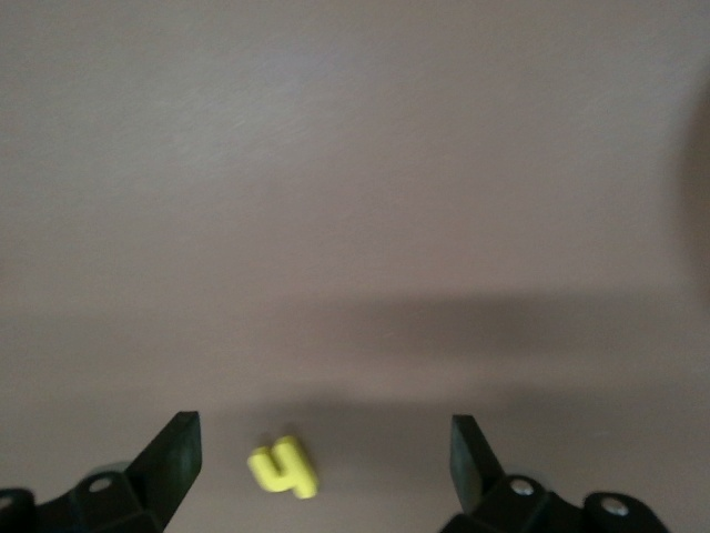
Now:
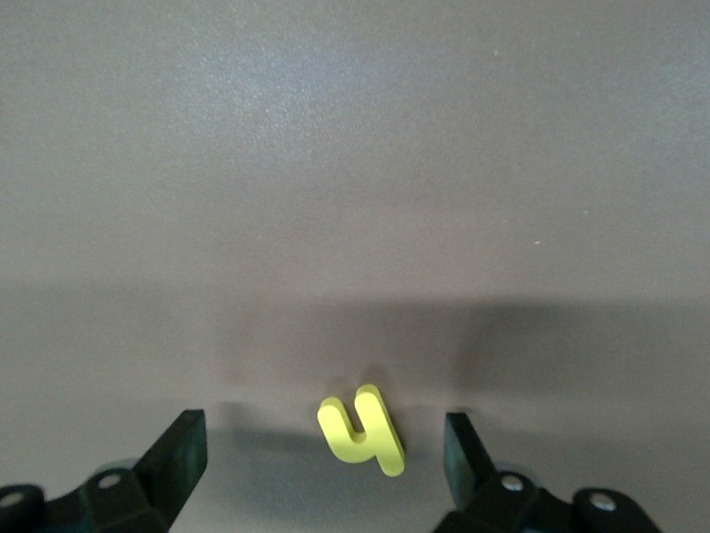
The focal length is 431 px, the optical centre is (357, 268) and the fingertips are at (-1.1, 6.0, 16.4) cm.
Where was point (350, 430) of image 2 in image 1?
[273, 469]
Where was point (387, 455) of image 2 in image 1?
[301, 484]
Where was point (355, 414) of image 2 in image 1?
[277, 458]
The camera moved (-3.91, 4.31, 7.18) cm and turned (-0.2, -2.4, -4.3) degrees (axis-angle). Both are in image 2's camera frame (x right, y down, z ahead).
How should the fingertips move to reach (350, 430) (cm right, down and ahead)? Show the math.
In image 1: (273, 469)
Lens distortion: small
With the camera's turn undone = (273, 469) rotated by (0.2, 2.4, 4.3) degrees = (277, 459)
Parallax in x = 277 - 350 = -73 px
Pixels from centre = 277 - 357 = -80 px
Depth = (focal length × move right - pixels from centre × move ahead) / parallax = (431 × (-3.91) - (-80) × 7.18) / (-73) = (-1685.21 - (-574.4)) / (-73) = -1110.81 / (-73) = 15.2 cm
Right of the camera = (x - centre x) × depth / focal length = (350 - 357) × 15.2 / 431 = -0.2 cm
Down from the camera = (y - centre y) × depth / focal length = (430 - 268) × 15.2 / 431 = 5.7 cm
Offset = (right, down, depth) - fingertips = (-0.2, 5.7, 15.2) - (-1.1, 6.0, 16.4) = (0.9, -0.3, -1.2) cm
Between the fingers? yes
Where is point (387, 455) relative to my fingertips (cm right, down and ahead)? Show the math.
In image 1: (301, 484)
Lens distortion: small
With the camera's turn undone = (301, 484) rotated by (0.2, 2.4, 4.3) degrees = (303, 477)
Parallax in x = 303 - 387 = -84 px
Pixels from centre = 303 - 357 = -54 px
Depth = (focal length × move right - pixels from centre × move ahead) / parallax = (431 × (-3.91) - (-54) × 7.18) / (-84) = (-1685.21 - (-387.72)) / (-84) = -1297.49 / (-84) = 15.4 cm
Right of the camera = (x - centre x) × depth / focal length = (387 - 357) × 15.4 / 431 = 1.1 cm
Down from the camera = (y - centre y) × depth / focal length = (455 - 268) × 15.4 / 431 = 6.7 cm
Offset = (right, down, depth) - fingertips = (1.1, 6.7, 15.4) - (-1.1, 6.0, 16.4) = (2.2, 0.7, -1.0) cm
Between the fingers? maybe
